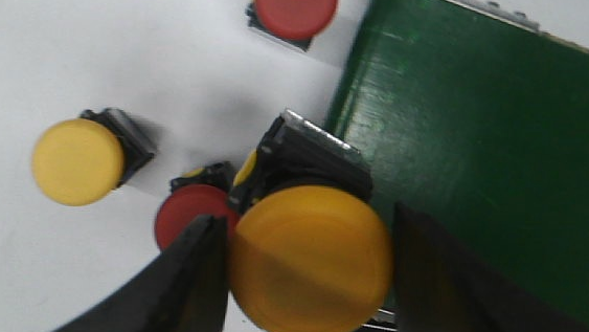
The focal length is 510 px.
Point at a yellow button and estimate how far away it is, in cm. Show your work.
Location: (78, 154)
Edges: (78, 118), (78, 204)
Span in the image = 204 - 118 = 86 px
Actual span ≈ 3.8 cm
Distance from the camera = focal length × actual span / span in the image = 510 × 3.8 / 86 = 22.5 cm
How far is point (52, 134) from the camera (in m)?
0.224
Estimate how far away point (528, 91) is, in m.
0.250
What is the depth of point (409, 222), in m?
0.116
